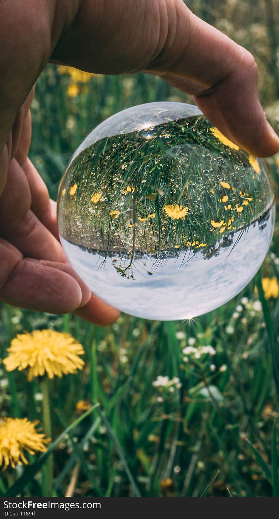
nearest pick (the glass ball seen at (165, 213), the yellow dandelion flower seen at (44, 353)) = glass ball
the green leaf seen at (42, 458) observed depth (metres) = 0.33
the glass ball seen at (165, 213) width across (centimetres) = 9
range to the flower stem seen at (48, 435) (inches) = 14
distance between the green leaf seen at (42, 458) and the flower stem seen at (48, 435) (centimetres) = 3
